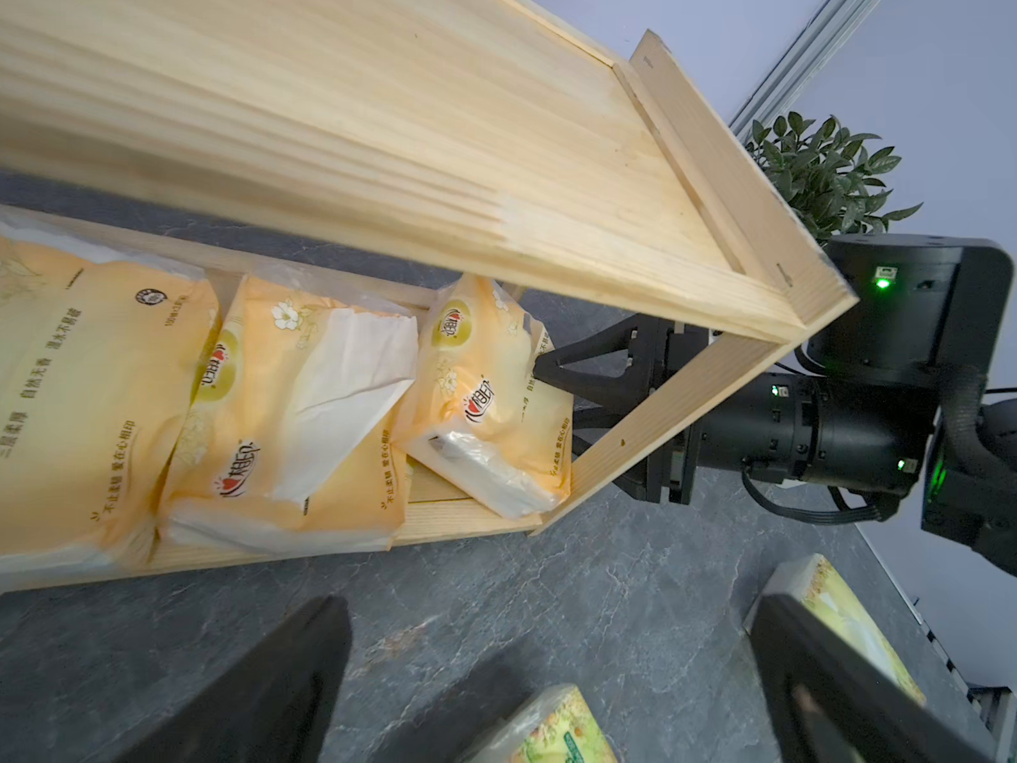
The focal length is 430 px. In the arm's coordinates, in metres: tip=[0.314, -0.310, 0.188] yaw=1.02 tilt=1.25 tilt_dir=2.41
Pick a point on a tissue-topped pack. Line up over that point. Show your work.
Tissue-topped pack: at (70, 326)
Spot straight below the gripper: (372, 709)
Gap right in the picture ≈ -0.159 m
Gap up in the picture ≈ 0.101 m
Picture right, in the arm's axes = (cos(yaw), sin(yaw)) = (cos(1.02), sin(1.02)) = (0.523, 0.852)
Picture up, in the arm's axes = (-sin(yaw), cos(yaw)) = (-0.852, 0.523)
Move = gap right × picture right + gap up × picture up = -0.159 × (0.523, 0.852) + 0.101 × (-0.852, 0.523) = (-0.169, -0.083) m
Goal = tip + move = (0.314, -0.310) + (-0.169, -0.083) = (0.145, -0.393) m
Length of the move = √((-0.169)² + (-0.083)²) = 0.188 m
Lined up to begin with (within 0.02 m)? 0.188 ≥ 0.02, so no
